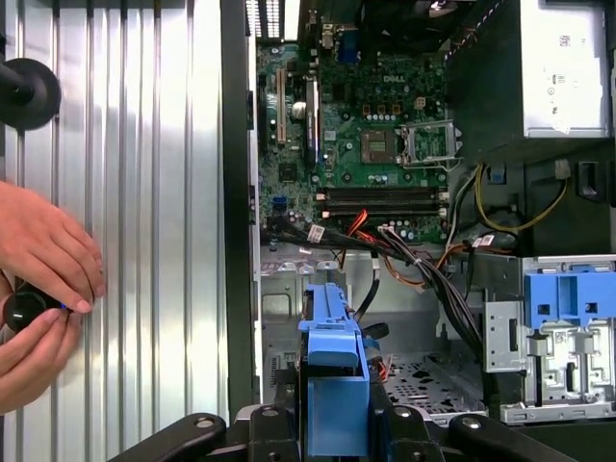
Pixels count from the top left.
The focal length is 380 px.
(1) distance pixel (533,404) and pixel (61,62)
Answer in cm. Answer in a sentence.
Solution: The segment joining pixel (533,404) and pixel (61,62) has a length of 62.4 centimeters.
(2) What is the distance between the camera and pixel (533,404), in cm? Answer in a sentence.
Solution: From where the picture was taken, pixel (533,404) is about 33.0 centimeters away.
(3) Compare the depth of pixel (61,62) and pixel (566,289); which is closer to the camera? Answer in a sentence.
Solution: Between pixel (61,62) and pixel (566,289), the lens is nearest to pixel (566,289).
